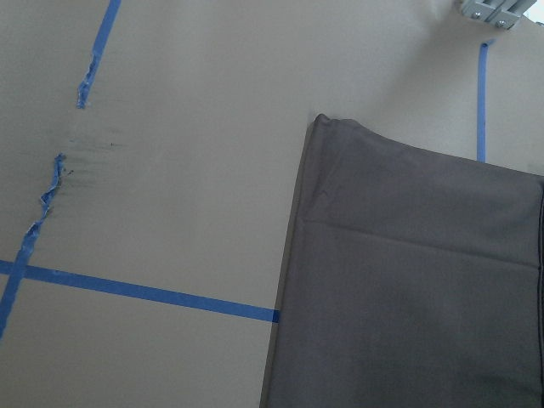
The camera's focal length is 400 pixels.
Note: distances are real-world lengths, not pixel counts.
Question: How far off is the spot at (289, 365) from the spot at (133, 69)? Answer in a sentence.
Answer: They're about 29.8 cm apart.

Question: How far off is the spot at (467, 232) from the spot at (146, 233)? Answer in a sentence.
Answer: They're about 30.2 cm apart.

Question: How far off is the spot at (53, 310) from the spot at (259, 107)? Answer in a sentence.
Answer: They're about 24.8 cm apart.

